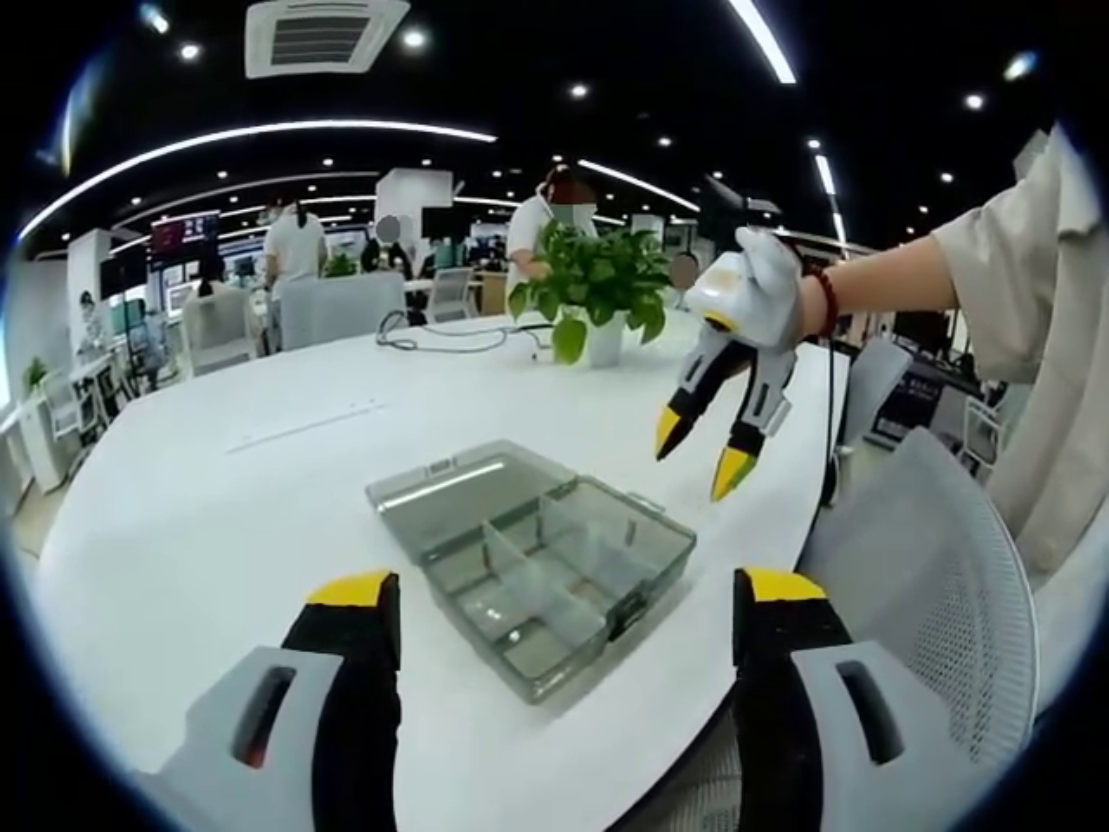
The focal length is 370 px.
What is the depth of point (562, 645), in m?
0.20
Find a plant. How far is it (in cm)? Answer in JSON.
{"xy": [607, 276], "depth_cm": 65.5}
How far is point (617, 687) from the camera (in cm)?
17.5
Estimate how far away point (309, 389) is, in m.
0.58
